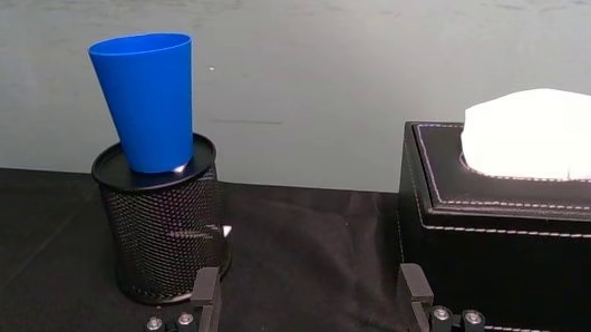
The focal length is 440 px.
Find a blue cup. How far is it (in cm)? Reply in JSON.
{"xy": [148, 103], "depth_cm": 26.1}
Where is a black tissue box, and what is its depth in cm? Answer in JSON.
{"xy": [524, 246], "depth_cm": 23.9}
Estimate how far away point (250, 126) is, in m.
0.73
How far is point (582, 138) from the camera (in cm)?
27.0
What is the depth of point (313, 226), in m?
0.38
